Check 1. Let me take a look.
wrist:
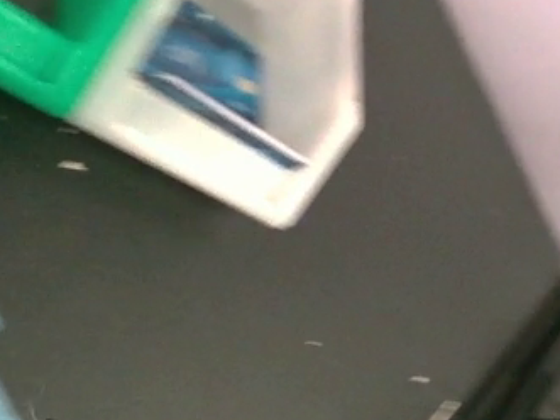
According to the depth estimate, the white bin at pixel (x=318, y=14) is 16.1 inches from the camera.
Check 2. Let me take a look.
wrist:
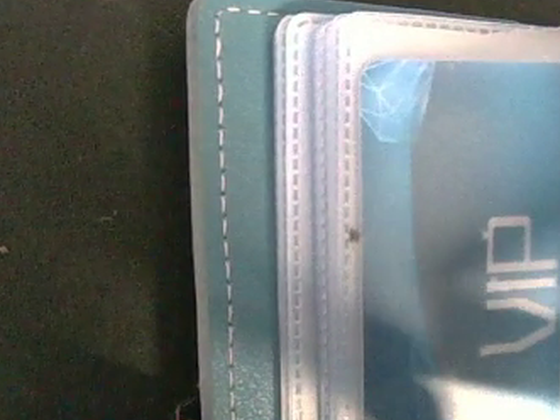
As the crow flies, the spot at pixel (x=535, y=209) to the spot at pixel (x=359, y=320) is 1.2 inches.
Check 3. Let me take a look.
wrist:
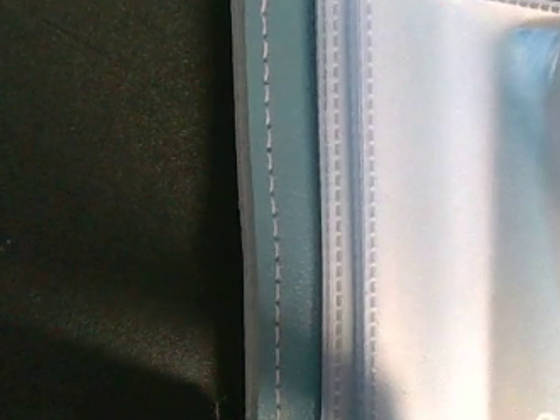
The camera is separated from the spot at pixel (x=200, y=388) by 3.7 inches.
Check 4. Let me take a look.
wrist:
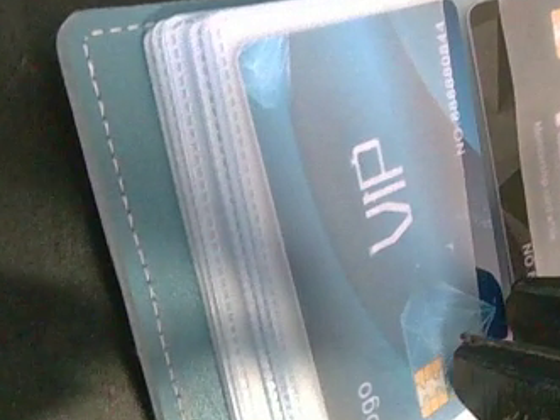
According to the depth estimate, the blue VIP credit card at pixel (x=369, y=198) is 4.8 inches from the camera.
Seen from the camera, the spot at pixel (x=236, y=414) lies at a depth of 4.5 inches.
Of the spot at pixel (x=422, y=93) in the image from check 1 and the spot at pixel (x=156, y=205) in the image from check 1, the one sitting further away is the spot at pixel (x=422, y=93) in the image from check 1.
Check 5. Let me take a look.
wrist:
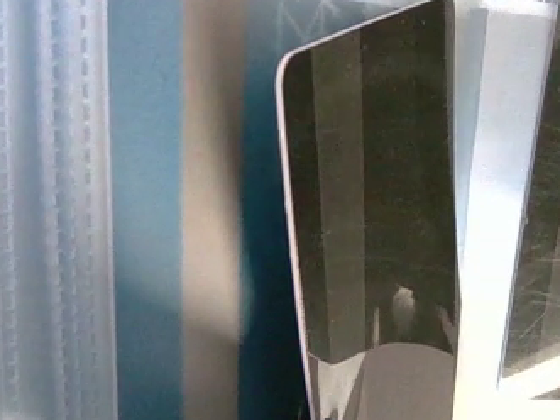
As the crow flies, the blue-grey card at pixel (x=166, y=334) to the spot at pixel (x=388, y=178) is 1.5 inches.
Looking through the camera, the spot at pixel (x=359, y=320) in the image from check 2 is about 3.6 inches away.
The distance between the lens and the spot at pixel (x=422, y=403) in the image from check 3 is 3.9 inches.
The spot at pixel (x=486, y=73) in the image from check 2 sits 3.6 inches from the camera.
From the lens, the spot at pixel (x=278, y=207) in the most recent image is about 3.8 inches away.
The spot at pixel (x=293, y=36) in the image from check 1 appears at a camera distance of 16.5 inches.
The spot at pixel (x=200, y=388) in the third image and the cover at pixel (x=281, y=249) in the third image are 0.9 inches apart.
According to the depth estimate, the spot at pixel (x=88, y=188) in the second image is 3.6 inches from the camera.
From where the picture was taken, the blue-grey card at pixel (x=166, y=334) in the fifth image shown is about 3.6 inches away.
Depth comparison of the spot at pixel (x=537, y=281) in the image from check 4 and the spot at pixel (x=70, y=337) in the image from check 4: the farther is the spot at pixel (x=537, y=281) in the image from check 4.
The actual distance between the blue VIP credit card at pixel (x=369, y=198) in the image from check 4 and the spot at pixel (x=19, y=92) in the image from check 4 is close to 2.4 inches.
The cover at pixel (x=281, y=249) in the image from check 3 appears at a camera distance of 3.5 inches.
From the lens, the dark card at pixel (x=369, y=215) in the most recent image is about 3.7 inches away.
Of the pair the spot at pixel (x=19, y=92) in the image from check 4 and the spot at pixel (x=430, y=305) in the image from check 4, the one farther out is the spot at pixel (x=430, y=305) in the image from check 4.
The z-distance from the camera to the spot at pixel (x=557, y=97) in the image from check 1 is 26.5 inches.
